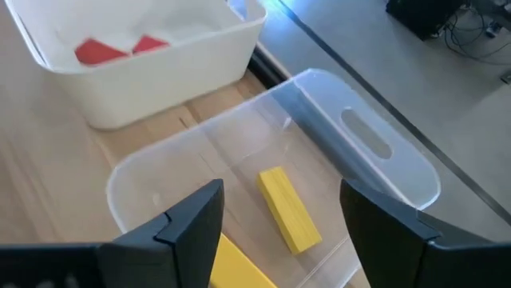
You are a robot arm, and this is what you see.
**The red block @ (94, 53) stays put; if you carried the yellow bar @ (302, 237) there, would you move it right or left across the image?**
left

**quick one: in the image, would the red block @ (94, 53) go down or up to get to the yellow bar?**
down

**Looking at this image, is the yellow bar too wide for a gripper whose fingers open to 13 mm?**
yes

